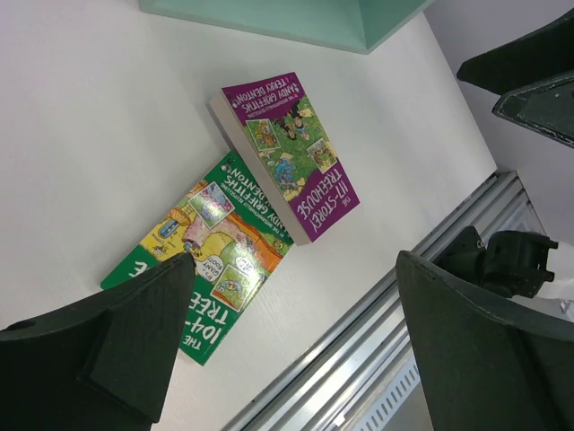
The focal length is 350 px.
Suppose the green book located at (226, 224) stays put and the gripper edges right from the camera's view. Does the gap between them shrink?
No
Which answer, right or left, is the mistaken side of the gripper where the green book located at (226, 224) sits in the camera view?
Right
